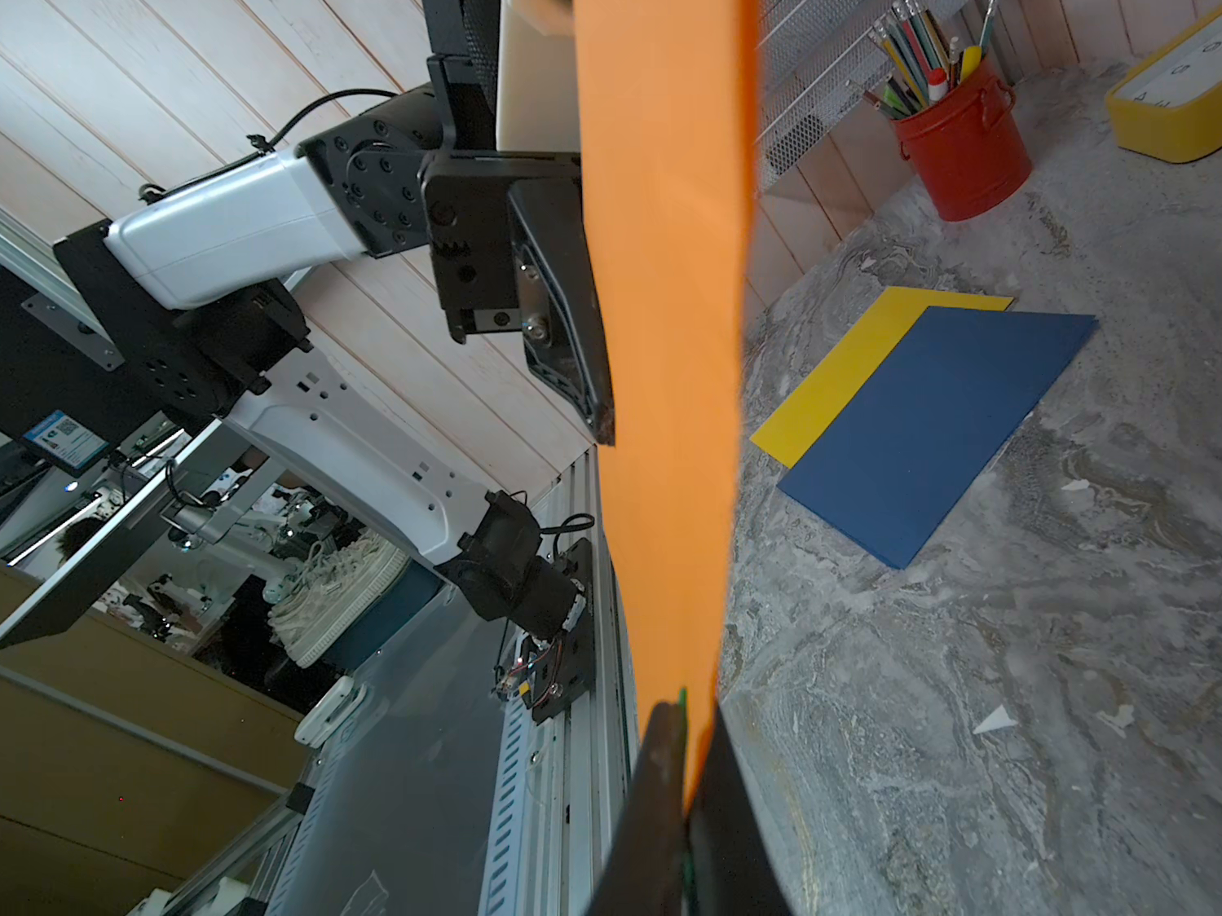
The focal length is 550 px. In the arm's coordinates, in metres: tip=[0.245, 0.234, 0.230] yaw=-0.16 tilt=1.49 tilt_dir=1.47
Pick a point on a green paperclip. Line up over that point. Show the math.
Green paperclip: at (690, 874)
Where the gripper would land: below the picture
Gap right in the picture ~ 0.009 m
Gap up in the picture ~ -0.026 m (measured in the arm's xy plane; from this camera angle, the point appears above the landing spot)
Picture right, in the arm's axes = (cos(yaw), sin(yaw)) = (cos(-0.16), sin(-0.16)) = (0.987, -0.159)
Picture up, in the arm's axes = (-sin(yaw), cos(yaw)) = (0.159, 0.987)
Move = gap right * picture right + gap up * picture up = 0.009 * (0.987, -0.159) + (-0.026) * (0.159, 0.987) = (0.005, -0.027) m
New position = tip + move = (0.245, 0.234) + (0.005, -0.027) = (0.250, 0.207) m
Distance to move = sqrt(0.005**2 + (-0.027)**2) = 0.027 m
Lined up before the move (within 0.02 m)? 0.027 >= 0.02, so no
